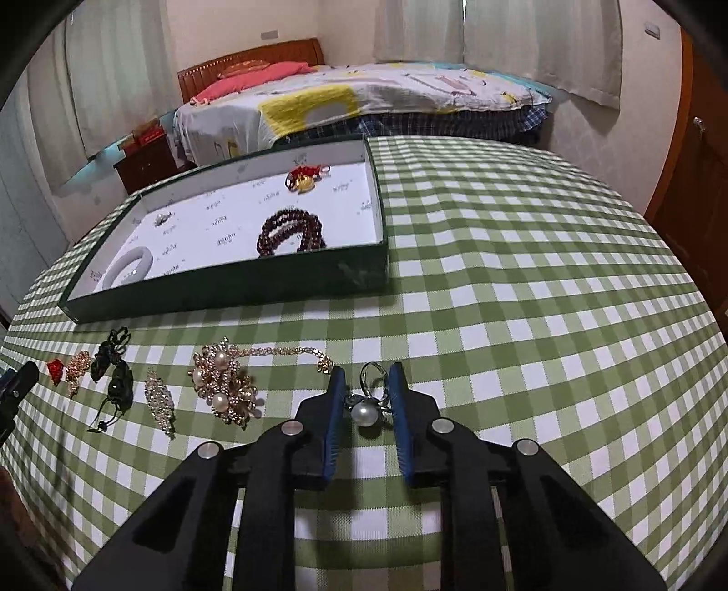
The spot at pixel (139, 283) has a depth from the camera of 0.140 m.
Ranking the spot at pixel (264, 135) and the spot at pixel (425, 318) by depth, the farther comes out as the spot at pixel (264, 135).
The estimated depth of the spot at pixel (315, 445) from the camera is 0.071 m.
The camera is separated from the spot at pixel (557, 145) by 1.069 m.
The camera sees the spot at pixel (459, 205) at a depth of 0.223 m.
